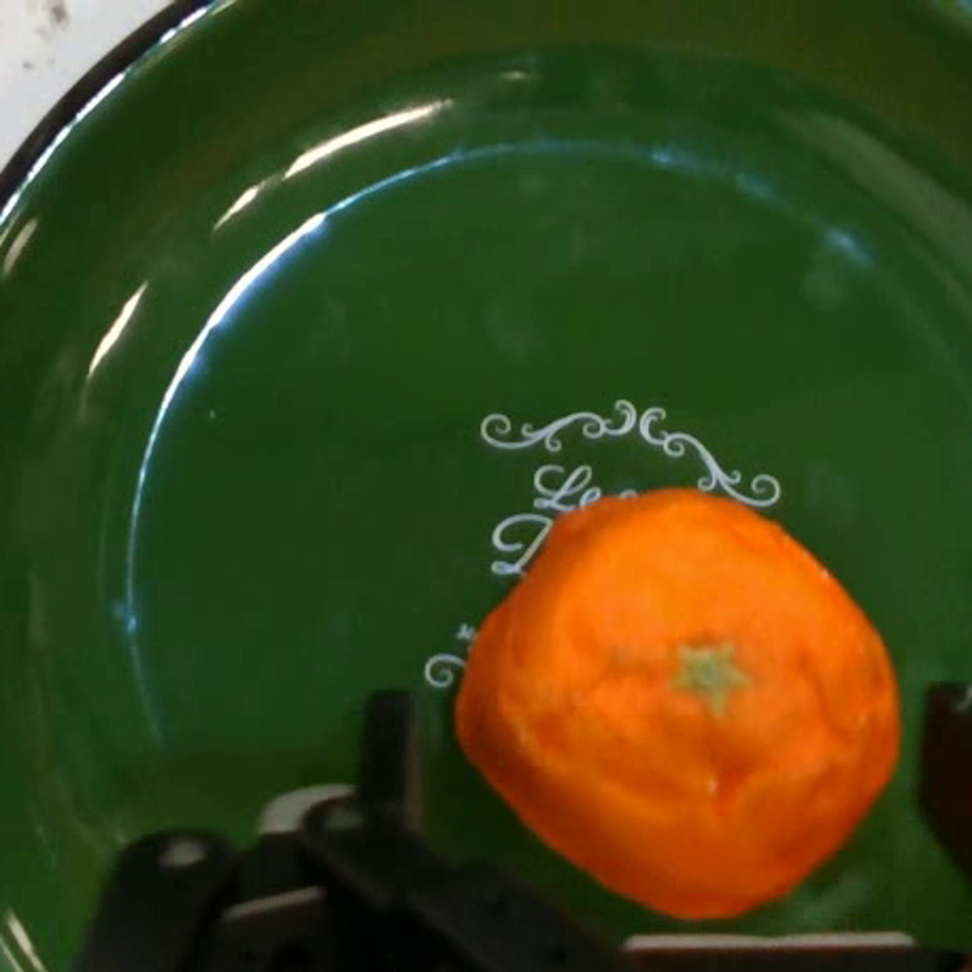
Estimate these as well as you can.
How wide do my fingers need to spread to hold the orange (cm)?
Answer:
Around 5.9 centimeters
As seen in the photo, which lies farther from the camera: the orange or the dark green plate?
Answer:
The dark green plate
